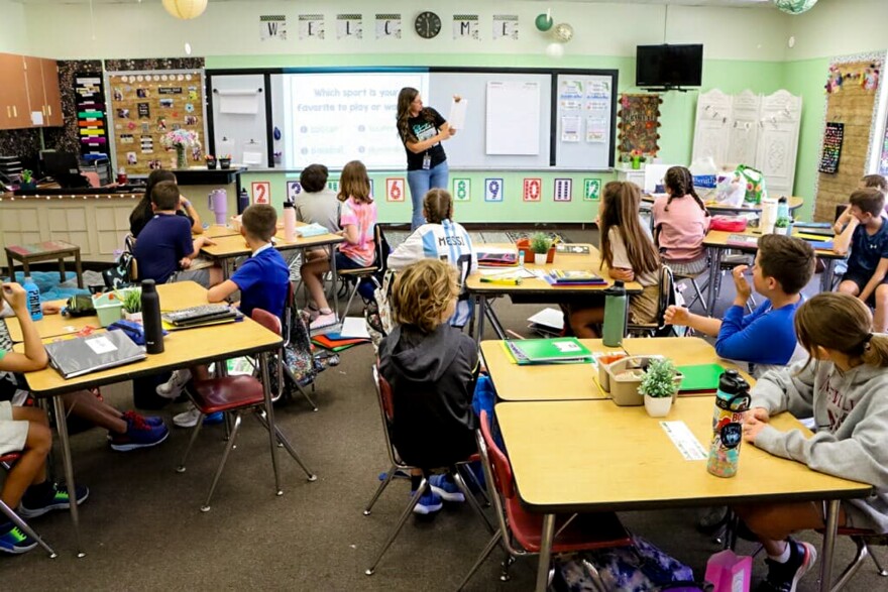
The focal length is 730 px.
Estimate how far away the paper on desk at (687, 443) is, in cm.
207.2
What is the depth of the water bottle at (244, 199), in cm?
657.4
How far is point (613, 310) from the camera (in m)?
2.824
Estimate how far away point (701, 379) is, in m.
2.539
